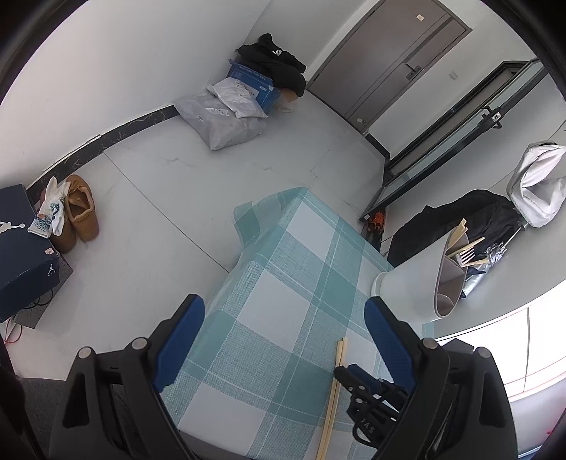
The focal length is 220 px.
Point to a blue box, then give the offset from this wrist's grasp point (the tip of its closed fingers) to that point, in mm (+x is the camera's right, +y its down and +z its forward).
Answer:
(253, 83), offset (-154, -867, 793)

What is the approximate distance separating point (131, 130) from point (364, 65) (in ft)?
7.222

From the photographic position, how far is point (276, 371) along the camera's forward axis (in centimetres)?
19.8

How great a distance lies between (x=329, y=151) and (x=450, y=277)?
1361 millimetres

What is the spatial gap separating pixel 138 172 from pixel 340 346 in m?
0.818

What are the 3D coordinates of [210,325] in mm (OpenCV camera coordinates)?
(-69, 80, 188)

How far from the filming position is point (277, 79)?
877mm

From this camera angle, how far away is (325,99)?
204.8 centimetres

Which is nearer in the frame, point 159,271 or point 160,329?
point 160,329

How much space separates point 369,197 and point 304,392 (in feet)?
4.691

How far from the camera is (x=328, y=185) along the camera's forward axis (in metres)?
1.202

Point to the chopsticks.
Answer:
(334, 389)

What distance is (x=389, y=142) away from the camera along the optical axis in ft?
6.702

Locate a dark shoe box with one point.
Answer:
(21, 262)

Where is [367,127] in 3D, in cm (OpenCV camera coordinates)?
(94.8, -127.1, 206.2)

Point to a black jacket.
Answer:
[456, 219]

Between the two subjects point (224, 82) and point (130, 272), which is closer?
point (130, 272)

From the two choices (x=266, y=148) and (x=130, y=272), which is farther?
(x=266, y=148)

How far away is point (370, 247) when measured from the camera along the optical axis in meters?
0.392

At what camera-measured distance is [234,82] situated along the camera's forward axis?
885 mm

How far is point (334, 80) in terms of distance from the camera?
1840 millimetres
